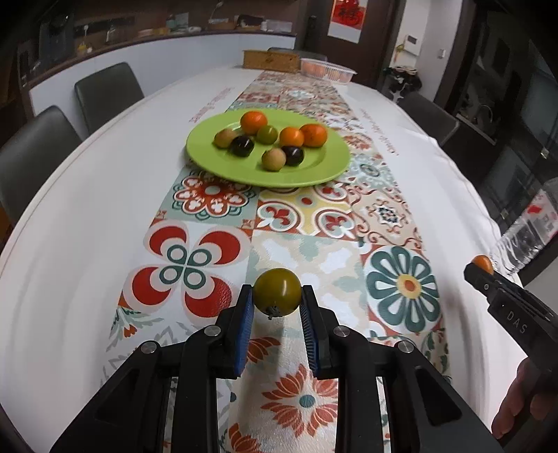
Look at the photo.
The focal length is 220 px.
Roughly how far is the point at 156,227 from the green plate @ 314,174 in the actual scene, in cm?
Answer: About 16.8 cm apart.
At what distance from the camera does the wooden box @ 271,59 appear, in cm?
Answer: That's 70.4 cm.
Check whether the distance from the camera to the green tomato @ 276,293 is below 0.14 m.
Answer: yes
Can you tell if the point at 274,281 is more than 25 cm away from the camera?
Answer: no
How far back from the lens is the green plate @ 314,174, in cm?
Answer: I'd say 22.0 cm.
